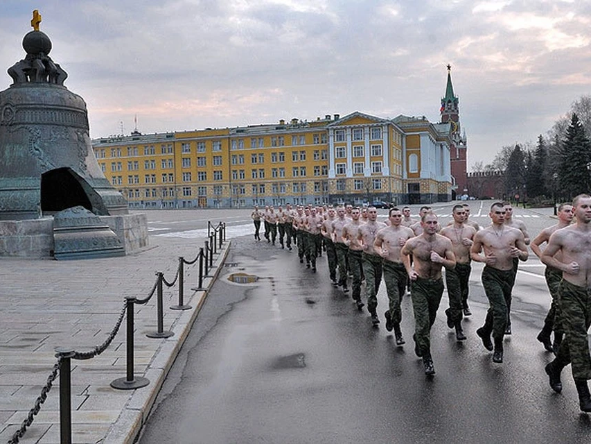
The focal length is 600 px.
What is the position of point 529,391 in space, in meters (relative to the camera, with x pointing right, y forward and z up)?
(2.38, 6.14, -1.72)

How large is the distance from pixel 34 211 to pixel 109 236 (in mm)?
2374

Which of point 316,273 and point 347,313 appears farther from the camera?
point 316,273

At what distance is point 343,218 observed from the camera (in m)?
14.0

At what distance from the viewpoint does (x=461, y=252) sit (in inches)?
387

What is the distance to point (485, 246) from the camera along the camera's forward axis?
7.89 meters

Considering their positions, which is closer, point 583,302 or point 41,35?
point 583,302

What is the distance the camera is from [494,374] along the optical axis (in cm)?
673

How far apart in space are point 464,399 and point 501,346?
1.57 m

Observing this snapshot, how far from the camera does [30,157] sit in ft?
63.3

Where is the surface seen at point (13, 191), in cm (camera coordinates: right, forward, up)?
(-886, 1885, 95)

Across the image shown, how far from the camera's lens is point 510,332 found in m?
8.73

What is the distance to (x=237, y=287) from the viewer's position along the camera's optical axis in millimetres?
13968

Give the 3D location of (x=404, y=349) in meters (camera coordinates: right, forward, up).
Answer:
(1.45, 7.99, -1.69)

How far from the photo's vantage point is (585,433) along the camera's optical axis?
5.05 m

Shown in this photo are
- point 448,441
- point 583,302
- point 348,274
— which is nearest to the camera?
point 448,441

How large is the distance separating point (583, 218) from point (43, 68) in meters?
18.8

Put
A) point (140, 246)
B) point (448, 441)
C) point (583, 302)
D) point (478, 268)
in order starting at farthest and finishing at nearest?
point (140, 246)
point (478, 268)
point (583, 302)
point (448, 441)

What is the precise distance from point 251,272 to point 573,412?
38.8 feet

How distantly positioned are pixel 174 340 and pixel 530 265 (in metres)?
12.7

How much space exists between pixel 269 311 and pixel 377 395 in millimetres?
5032

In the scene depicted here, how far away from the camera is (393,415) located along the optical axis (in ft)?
18.2

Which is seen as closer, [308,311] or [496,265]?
[496,265]
